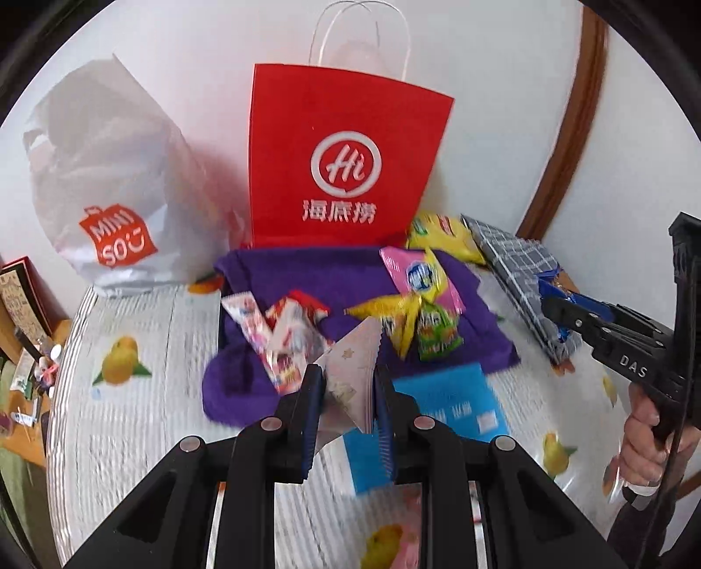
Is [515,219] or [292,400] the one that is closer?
[292,400]

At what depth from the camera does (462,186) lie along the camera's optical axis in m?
0.49

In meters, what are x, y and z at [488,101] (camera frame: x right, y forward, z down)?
(0.272, 0.351, -0.388)

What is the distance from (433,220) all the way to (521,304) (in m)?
0.22

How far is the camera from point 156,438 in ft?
0.61

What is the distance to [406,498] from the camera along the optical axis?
19.5cm

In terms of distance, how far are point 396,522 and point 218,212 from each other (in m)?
0.40

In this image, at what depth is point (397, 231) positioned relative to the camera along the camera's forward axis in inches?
14.69

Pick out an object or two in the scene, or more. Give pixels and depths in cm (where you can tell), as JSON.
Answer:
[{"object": "white plastic bag", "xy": [110, 184]}, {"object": "thin pale sachet", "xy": [353, 372], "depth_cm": 12.1}, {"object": "purple towel", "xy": [307, 271], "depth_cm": 36.3}, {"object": "red paper bag", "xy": [346, 153], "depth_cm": 27.5}, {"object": "pink-and-white wrapper", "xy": [267, 332]}, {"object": "yellow packet", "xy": [401, 315], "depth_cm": 28.0}]

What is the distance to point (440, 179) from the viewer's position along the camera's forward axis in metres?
0.47

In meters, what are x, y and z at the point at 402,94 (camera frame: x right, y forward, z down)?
(0.063, 0.225, -0.231)

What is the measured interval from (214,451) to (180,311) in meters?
0.28

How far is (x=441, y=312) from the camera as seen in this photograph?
0.28 metres

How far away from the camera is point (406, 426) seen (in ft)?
0.24

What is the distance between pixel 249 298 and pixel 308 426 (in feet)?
0.77

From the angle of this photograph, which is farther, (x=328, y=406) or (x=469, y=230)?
(x=469, y=230)

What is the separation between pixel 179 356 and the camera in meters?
0.25

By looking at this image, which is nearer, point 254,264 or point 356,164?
point 356,164
